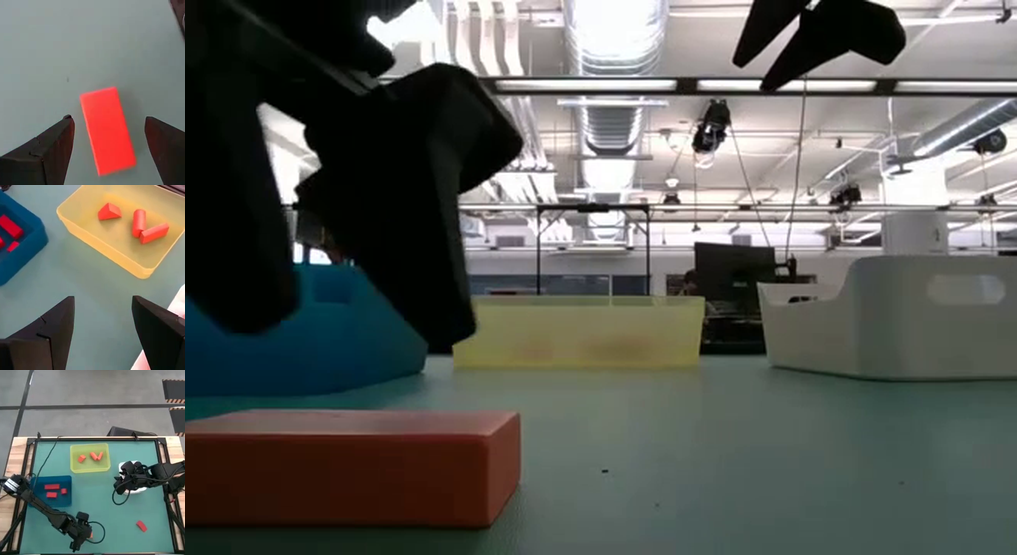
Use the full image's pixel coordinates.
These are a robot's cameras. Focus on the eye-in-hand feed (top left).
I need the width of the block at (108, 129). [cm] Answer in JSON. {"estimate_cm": 2.9}
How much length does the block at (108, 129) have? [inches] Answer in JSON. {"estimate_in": 2.4}
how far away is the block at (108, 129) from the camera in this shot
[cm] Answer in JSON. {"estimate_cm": 12.4}
